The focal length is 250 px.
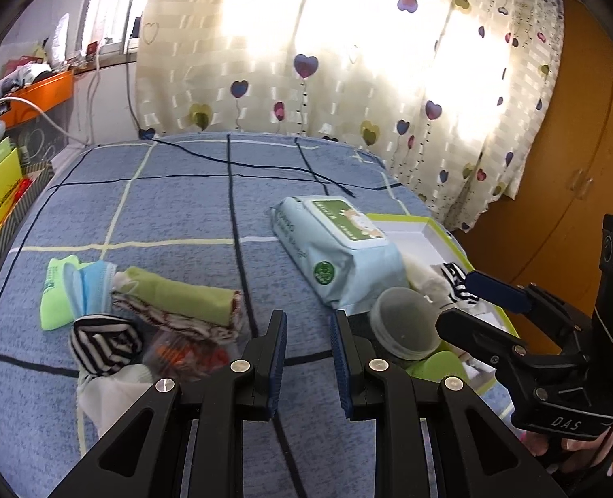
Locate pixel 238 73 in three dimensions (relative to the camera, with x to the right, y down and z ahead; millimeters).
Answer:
(-151, -391, 440)

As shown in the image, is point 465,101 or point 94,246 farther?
point 465,101

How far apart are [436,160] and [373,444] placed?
0.855 m

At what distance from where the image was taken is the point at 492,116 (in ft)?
2.066

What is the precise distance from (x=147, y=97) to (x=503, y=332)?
670 mm

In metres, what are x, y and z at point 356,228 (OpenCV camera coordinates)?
(0.051, -0.021, 0.252)

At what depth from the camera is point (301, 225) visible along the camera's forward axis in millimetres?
267

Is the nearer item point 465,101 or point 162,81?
point 162,81

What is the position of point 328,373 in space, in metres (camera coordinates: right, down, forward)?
(0.019, 0.109, 0.199)

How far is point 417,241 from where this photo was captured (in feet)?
1.307

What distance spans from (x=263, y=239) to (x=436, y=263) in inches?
10.87

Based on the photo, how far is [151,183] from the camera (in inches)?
13.06

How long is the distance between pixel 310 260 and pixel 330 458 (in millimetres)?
192

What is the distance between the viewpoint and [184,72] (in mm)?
386

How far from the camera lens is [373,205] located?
45.0 cm

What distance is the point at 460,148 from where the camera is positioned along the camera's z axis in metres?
0.710

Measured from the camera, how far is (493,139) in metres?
0.682

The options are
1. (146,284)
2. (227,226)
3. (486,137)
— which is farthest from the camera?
(486,137)

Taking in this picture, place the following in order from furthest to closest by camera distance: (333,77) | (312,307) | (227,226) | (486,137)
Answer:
1. (486,137)
2. (333,77)
3. (227,226)
4. (312,307)

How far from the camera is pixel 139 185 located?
1.049ft

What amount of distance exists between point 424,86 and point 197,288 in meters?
0.780

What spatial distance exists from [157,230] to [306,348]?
0.224 m

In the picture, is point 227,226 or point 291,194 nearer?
point 227,226
